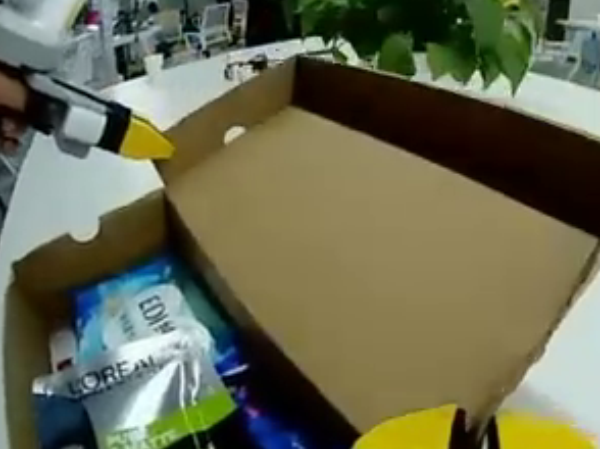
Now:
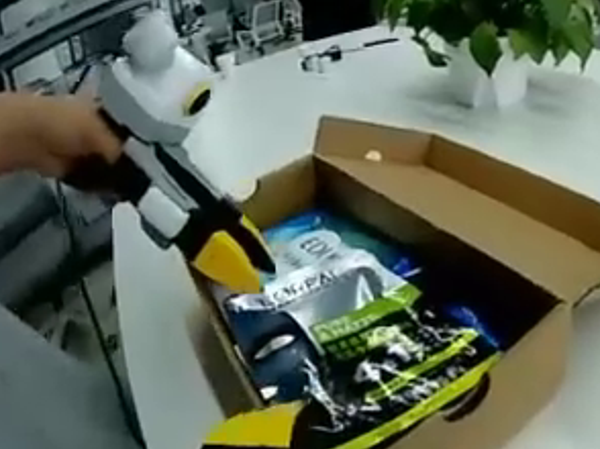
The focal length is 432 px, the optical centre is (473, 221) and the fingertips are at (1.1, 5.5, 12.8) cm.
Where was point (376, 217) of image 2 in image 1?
[212, 281]
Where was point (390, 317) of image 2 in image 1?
[192, 439]
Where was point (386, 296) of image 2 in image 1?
[195, 405]
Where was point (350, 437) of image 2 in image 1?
out of view
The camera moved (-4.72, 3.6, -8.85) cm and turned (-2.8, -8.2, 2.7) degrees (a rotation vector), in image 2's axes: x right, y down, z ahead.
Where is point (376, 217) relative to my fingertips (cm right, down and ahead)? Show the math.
In image 1: (212, 281)
Lens distortion: too large to triangulate
Estimated depth ≈ 33.9 cm
Right of the camera = (x - centre x) × depth / focal length = (376 - 473) × 33.9 / 432 = -7.6 cm
Down from the camera = (y - centre y) × depth / focal length = (217 - 221) × 33.9 / 432 = -0.3 cm
From the fingertips = (right, down, depth) - fingertips = (-7.6, -0.3, 33.9) - (1.1, 5.5, 12.8) = (-8.7, -5.8, 21.1) cm
Between the fingers? no
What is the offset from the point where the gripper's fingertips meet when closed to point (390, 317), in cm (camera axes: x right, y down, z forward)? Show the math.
In image 1: (192, 439)
Lens distortion: too large to triangulate
Estimated depth ≈ 25.3 cm
Right of the camera ≈ -5.0 cm
Down from the camera ≈ 5.8 cm
From the fingertips = (right, down, depth) - fingertips = (-5.0, 5.8, 25.3) - (1.1, 5.5, 12.8) = (-6.1, 0.3, 12.5) cm
Between the fingers? no
